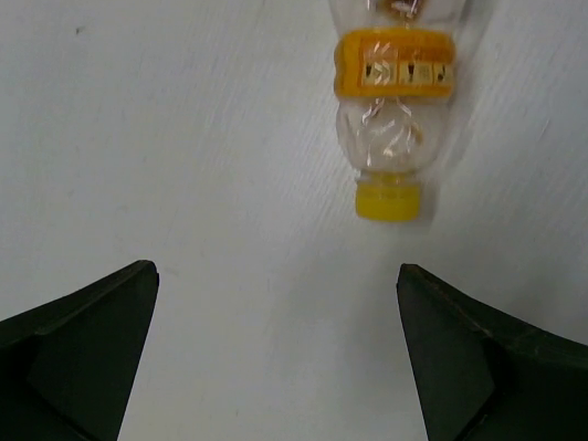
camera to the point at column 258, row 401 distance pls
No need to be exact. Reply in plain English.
The range from the camera to the point at column 258, row 401 is 30 cm.

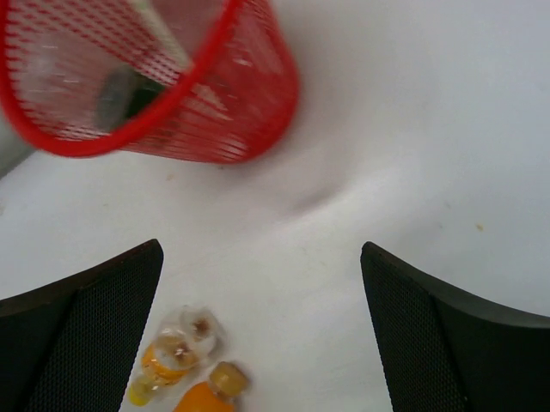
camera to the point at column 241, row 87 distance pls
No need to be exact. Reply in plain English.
The range from the camera to the point at column 241, row 87 is 28 cm.

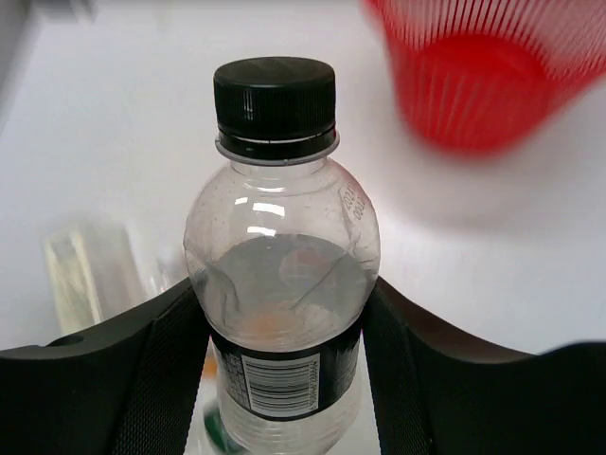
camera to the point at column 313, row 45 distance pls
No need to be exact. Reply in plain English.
The range from the camera to the point at column 313, row 45 is 56 cm.

